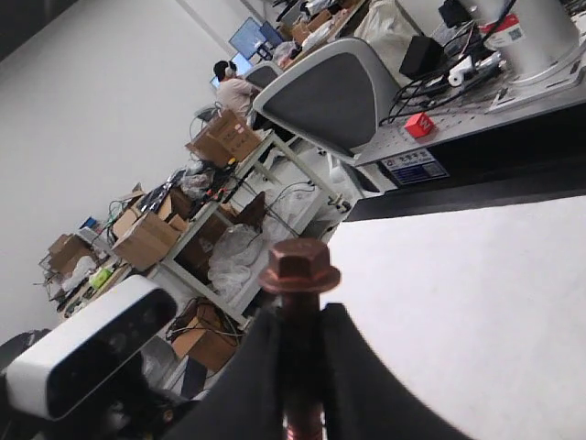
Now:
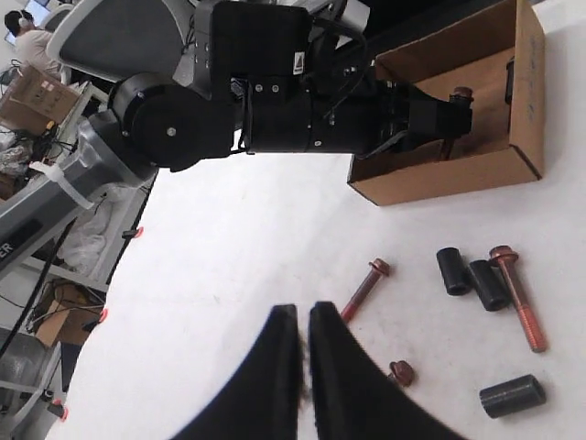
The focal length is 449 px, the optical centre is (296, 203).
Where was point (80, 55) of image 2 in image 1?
[277, 110]
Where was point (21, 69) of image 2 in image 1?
[221, 110]
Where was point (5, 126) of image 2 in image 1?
[197, 155]
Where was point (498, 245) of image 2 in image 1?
out of view
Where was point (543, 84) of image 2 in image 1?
out of view
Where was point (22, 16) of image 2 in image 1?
[228, 66]
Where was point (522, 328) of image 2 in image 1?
out of view
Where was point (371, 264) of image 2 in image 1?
out of view
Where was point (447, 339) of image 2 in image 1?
out of view
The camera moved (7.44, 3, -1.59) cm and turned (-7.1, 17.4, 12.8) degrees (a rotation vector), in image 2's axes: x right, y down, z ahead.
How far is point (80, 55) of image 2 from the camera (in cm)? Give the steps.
Same point in image 1: (277, 110)
Lens distortion: small
Without the rotation = (277, 110) rotated by (7.1, -17.4, -12.8) degrees = (102, 65)
Parallax in x = 102 - 80 = 22 px
Pixels from centre = 102 - 296 = -194 px
Depth = (focal length * move right - pixels from centre * move ahead) / parallax = (449 * 7.44 - (-194) * (-1.59)) / 22 = (3340.56 - 308.46) / 22 = 3032.1 / 22 = 137.8 cm
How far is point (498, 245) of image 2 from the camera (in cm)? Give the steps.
Same point in image 1: out of view, so can't triangulate
Estimated depth ≈ 33.7 cm
